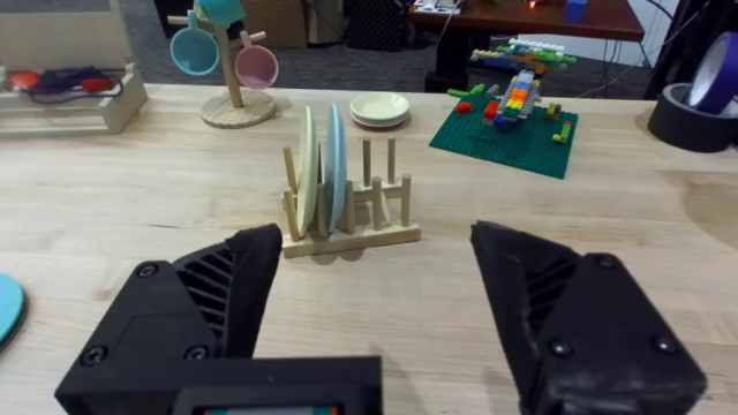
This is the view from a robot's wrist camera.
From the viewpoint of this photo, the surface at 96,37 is 57 cm away.
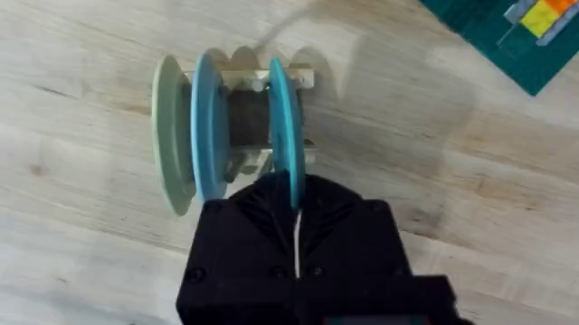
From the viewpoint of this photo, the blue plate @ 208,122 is 19 cm away.
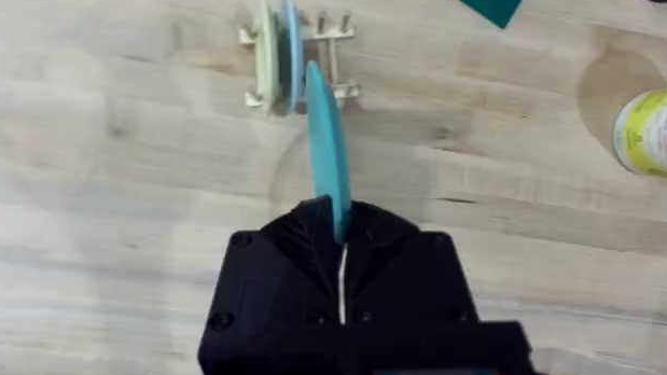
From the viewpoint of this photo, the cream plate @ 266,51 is 34 cm away.
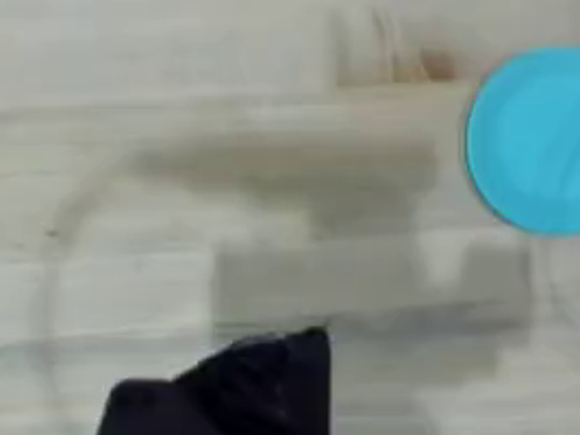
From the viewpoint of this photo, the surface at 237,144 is 49 cm away.
